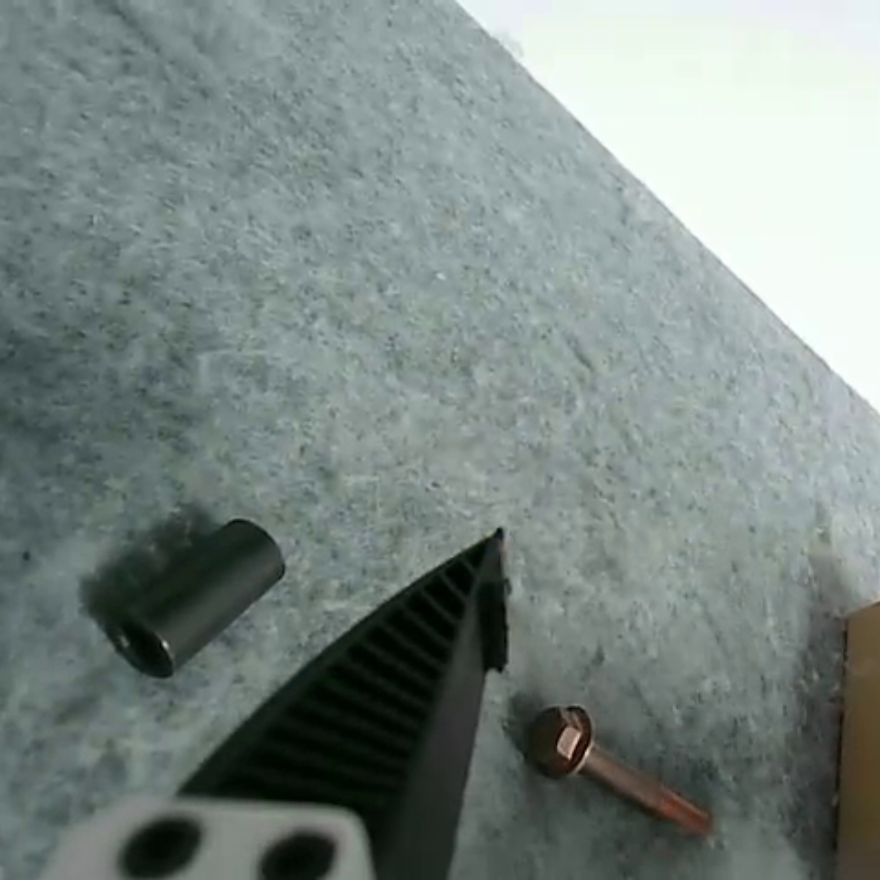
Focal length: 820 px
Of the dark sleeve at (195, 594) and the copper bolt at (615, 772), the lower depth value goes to the dark sleeve.
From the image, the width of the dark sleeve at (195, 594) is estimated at 1.9 cm.
